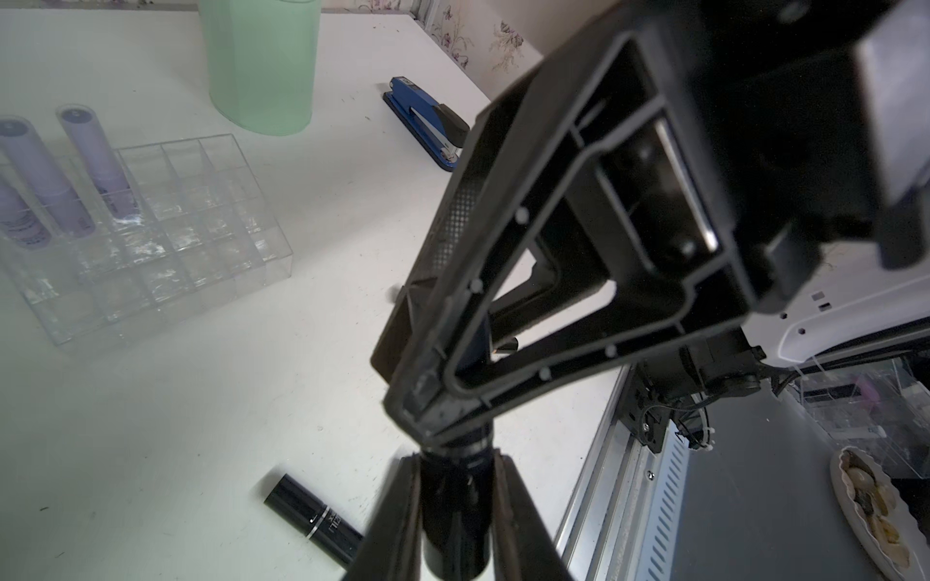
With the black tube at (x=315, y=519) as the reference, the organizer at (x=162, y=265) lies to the left in the picture.
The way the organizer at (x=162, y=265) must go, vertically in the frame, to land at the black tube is down.
